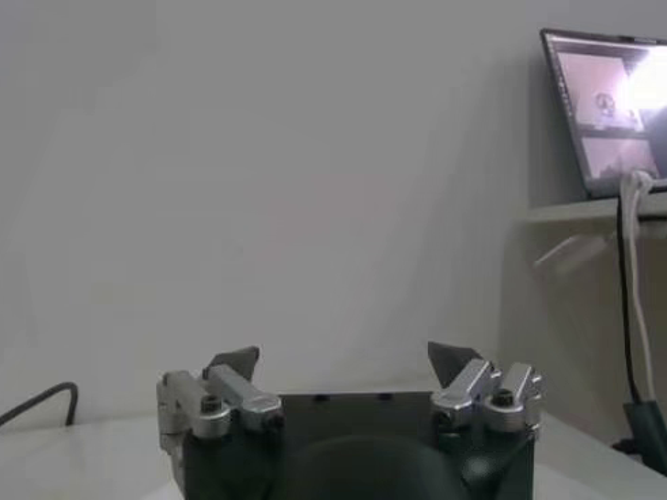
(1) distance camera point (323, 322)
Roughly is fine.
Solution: About 56 centimeters from the camera.
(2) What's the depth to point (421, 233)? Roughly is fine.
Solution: I'd estimate 59 centimeters.
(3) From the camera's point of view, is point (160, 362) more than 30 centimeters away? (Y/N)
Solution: Y
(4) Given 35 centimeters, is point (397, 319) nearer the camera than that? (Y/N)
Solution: N
